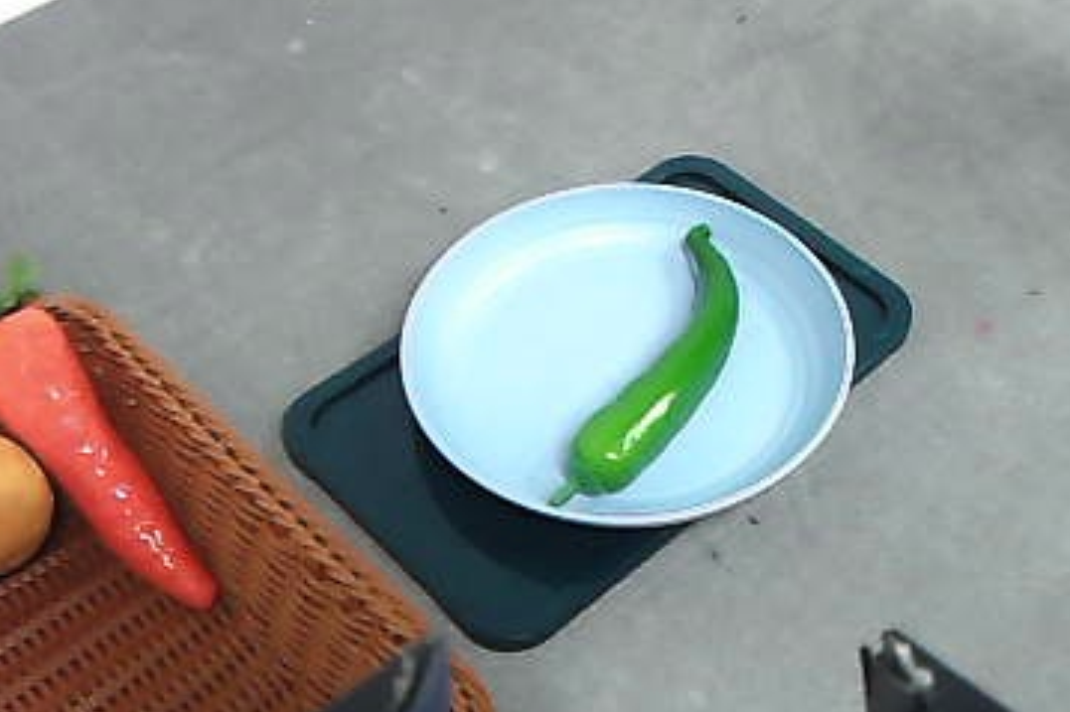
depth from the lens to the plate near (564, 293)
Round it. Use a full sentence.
The plate near (564, 293) lies at roughly 65 cm from the camera.
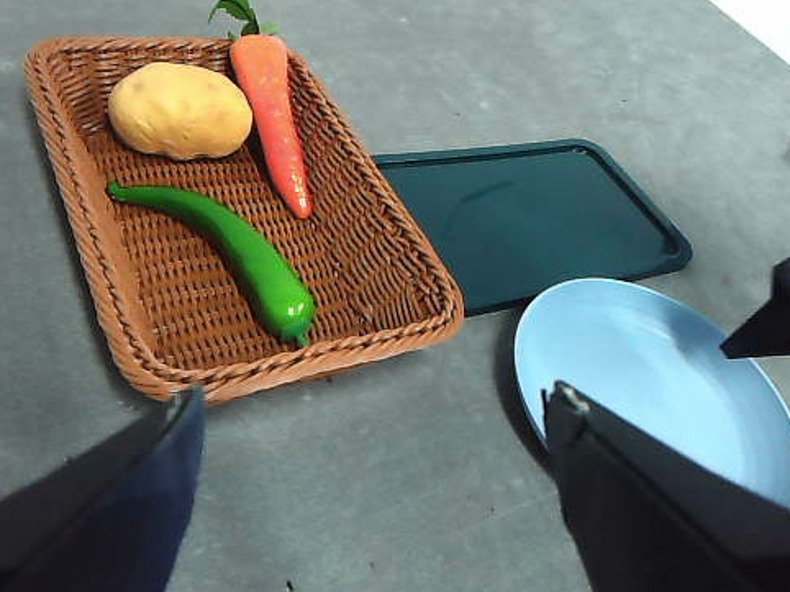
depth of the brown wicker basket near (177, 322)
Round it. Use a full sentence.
The brown wicker basket near (177, 322) lies at roughly 42 cm from the camera.
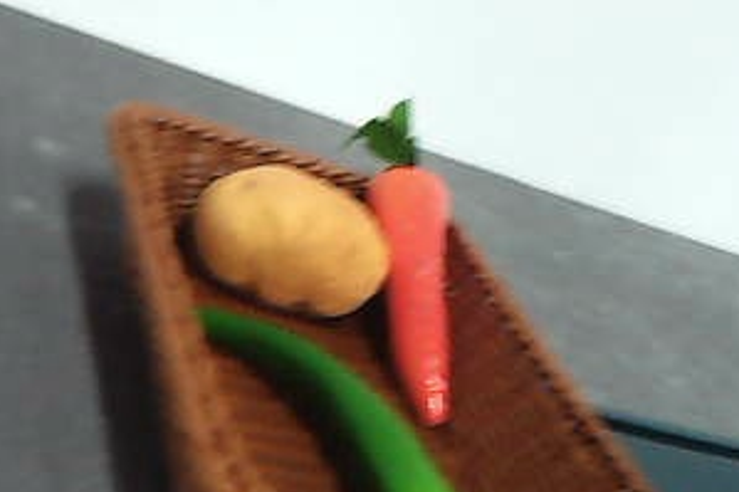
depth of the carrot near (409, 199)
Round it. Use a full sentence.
The carrot near (409, 199) lies at roughly 54 cm from the camera.
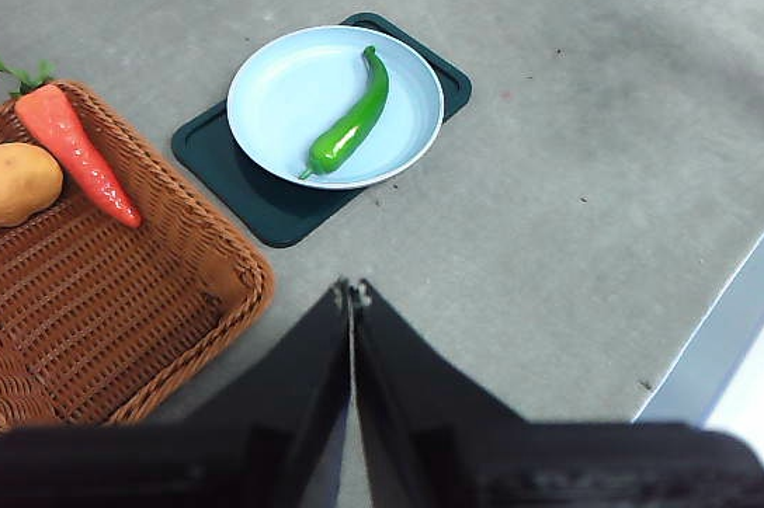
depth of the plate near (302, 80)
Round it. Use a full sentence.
The plate near (302, 80) lies at roughly 64 cm from the camera.
